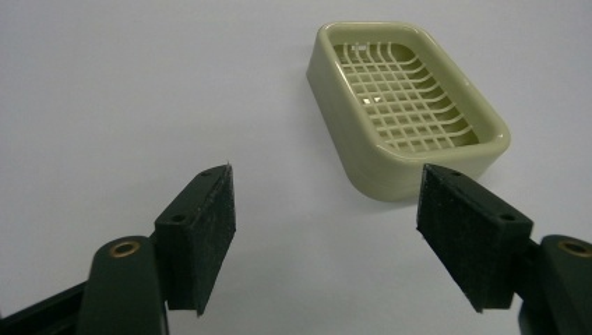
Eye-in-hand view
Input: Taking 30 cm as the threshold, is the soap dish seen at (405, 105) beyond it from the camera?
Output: no
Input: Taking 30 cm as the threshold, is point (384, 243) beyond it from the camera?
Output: no
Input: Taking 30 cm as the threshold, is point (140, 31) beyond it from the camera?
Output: no
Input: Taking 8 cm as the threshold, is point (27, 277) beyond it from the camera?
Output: yes
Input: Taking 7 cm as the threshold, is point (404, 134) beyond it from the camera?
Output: yes
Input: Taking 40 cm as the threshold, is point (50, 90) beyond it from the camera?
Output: no
